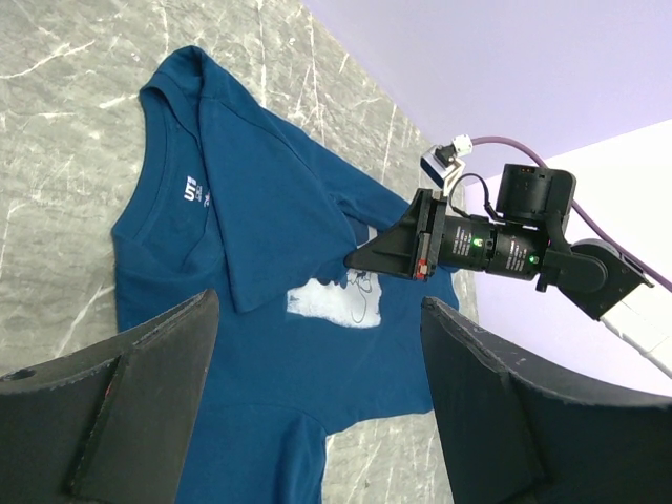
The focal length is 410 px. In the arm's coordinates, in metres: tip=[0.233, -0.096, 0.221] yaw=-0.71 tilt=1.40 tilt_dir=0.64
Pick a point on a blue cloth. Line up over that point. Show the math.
Blue cloth: pixel (244, 209)
Where the gripper would land: (74, 356)
Offset right in the image ≈ 0.112 m
Offset up in the image ≈ 0.158 m
Image right, in the arm's axes = (cos(yaw), sin(yaw)) = (cos(-0.71), sin(-0.71)) = (0.758, -0.652)
Image up, in the arm's axes = (-sin(yaw), cos(yaw)) = (0.652, 0.758)
Move = offset right × image right + offset up × image up = 0.112 × (0.758, -0.652) + 0.158 × (0.652, 0.758) = (0.188, 0.047) m
Goal = tip + move = (0.233, -0.096) + (0.188, 0.047) = (0.421, -0.049) m
Length of the move = √(0.188² + 0.047²) = 0.194 m
Lined up before the move (within 0.02 m)? 0.194 ≥ 0.02, so no
